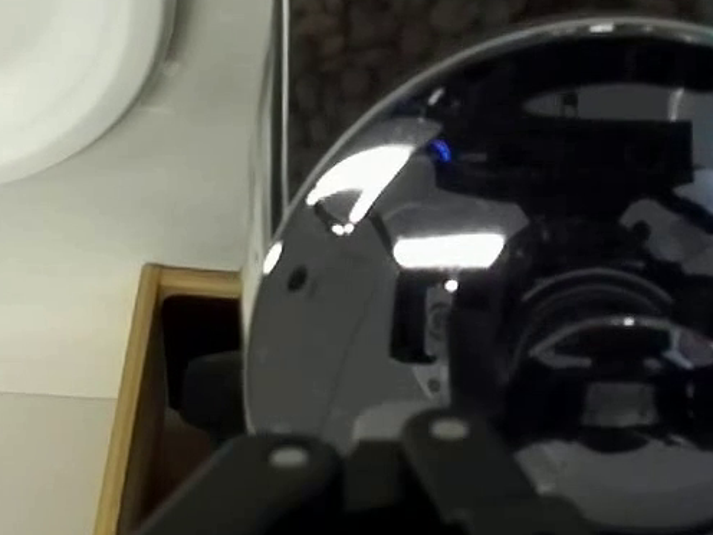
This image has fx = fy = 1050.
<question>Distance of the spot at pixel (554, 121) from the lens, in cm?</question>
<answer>19.1 cm</answer>
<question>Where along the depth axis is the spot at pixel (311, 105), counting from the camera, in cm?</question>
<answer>24.3 cm</answer>
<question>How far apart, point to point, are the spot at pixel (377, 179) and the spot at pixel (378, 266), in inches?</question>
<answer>0.6 in</answer>
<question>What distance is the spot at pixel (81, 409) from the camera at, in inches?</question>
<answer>21.2 in</answer>
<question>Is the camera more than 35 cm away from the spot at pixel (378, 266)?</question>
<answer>no</answer>
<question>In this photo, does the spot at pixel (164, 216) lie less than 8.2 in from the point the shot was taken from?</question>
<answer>no</answer>
